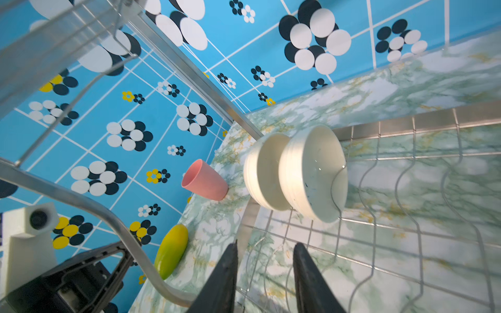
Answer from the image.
- The pink cup seen at <202, 180> length, in m? Return JSON.
- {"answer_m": 0.127}
- Is the cream-white bowl seen at <315, 201> nearer the camera than the yellow-green fruit seen at <174, 242>, or is it the reverse? Return JSON.
- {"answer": "cream-white bowl"}
